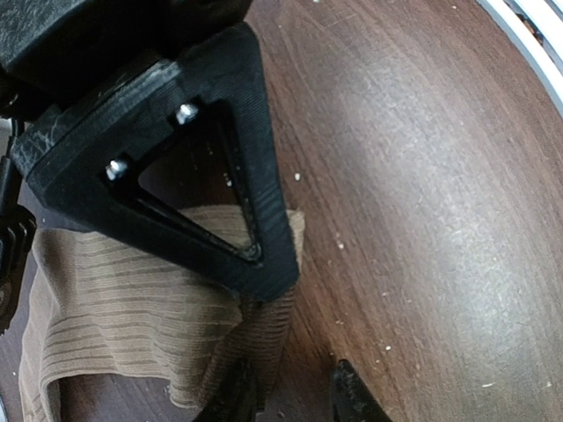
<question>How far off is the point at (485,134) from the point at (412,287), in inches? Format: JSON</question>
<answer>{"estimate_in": 2.6}</answer>
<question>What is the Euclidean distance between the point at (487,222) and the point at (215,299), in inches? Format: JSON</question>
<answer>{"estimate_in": 4.1}</answer>
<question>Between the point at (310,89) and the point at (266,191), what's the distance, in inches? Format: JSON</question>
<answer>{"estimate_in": 2.2}</answer>
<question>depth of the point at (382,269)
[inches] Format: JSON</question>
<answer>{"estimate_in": 4.0}</answer>
